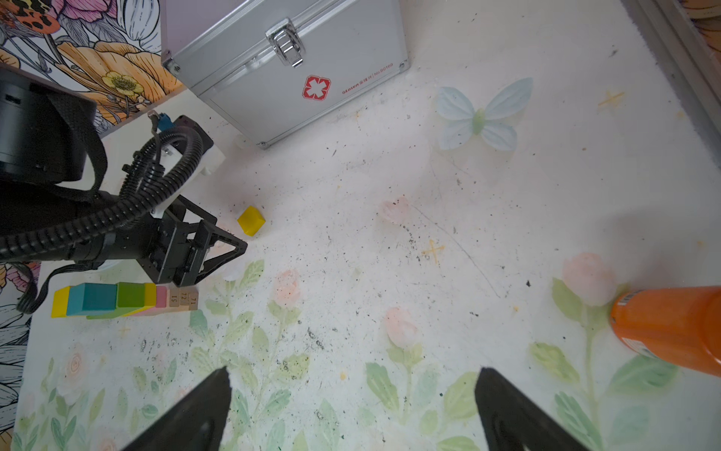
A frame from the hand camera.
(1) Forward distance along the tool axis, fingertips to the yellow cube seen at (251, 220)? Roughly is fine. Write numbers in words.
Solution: Two hundred eighty-four millimetres.
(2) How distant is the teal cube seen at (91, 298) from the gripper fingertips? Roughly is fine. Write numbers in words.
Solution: Three hundred fifty-two millimetres.
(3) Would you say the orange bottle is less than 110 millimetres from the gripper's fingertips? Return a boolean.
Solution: False
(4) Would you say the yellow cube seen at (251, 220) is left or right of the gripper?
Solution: Left.
